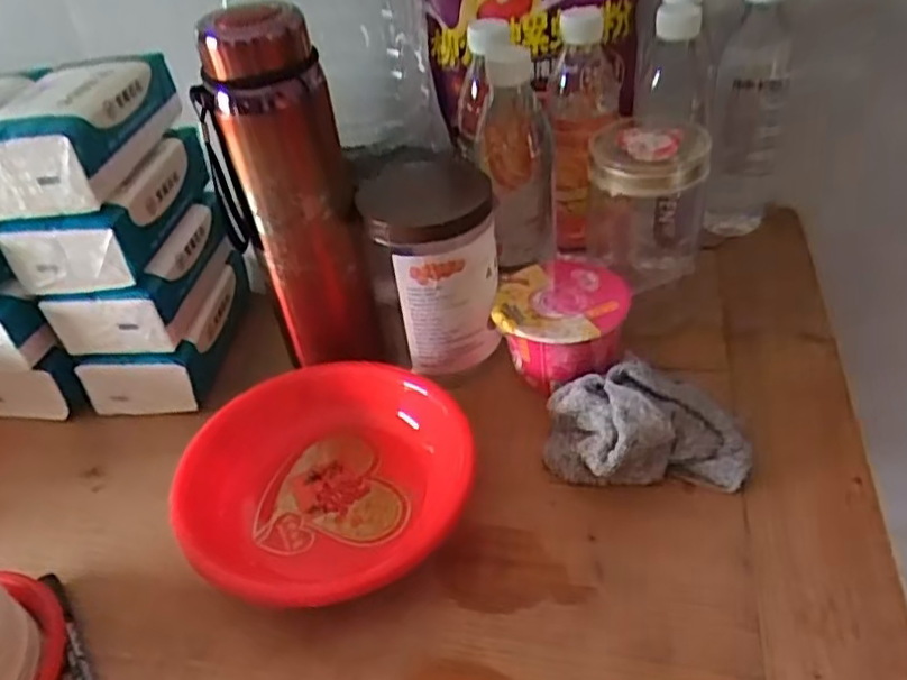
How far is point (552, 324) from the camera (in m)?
0.550
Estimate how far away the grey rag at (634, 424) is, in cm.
51.1
